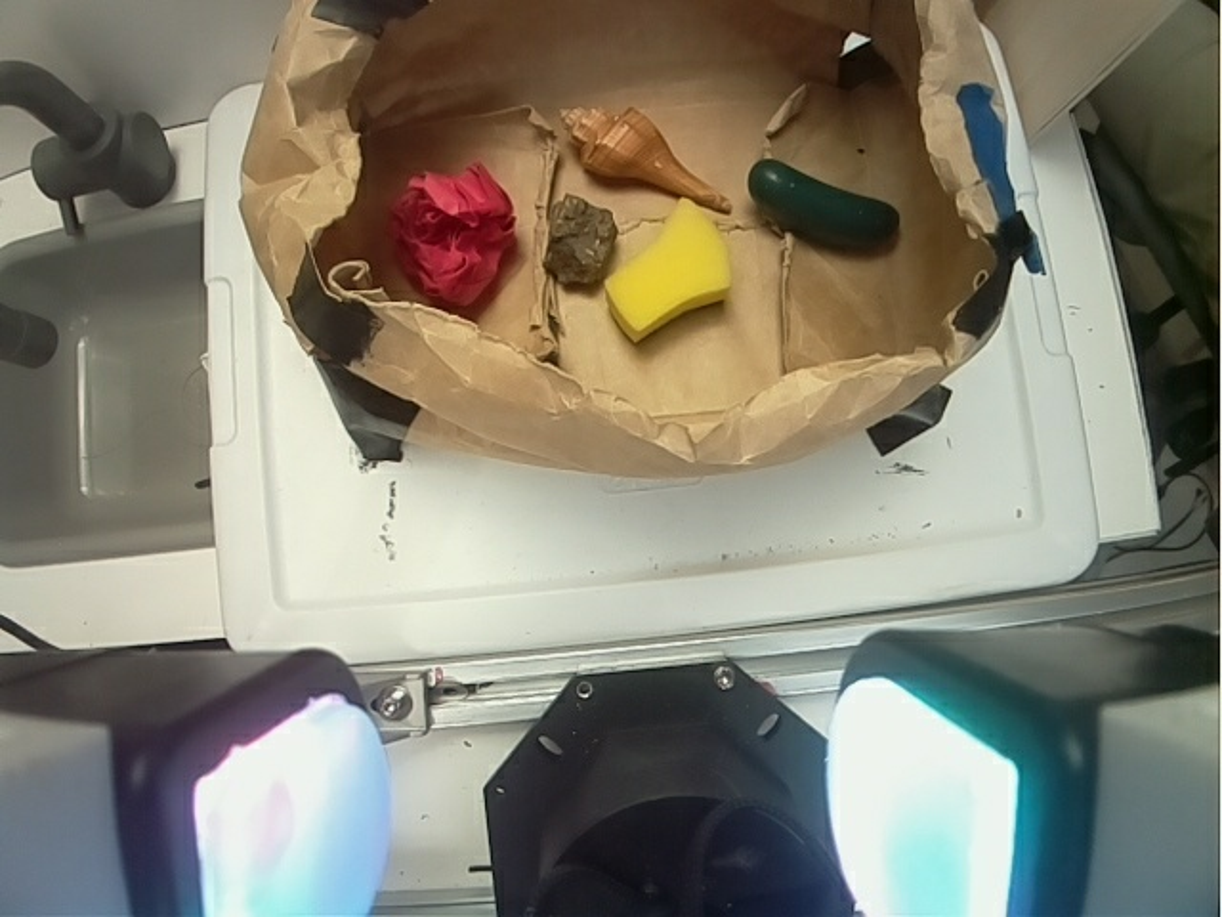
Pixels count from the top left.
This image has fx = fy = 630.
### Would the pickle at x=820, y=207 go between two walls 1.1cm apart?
No

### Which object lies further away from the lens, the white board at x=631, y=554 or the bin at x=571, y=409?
The white board

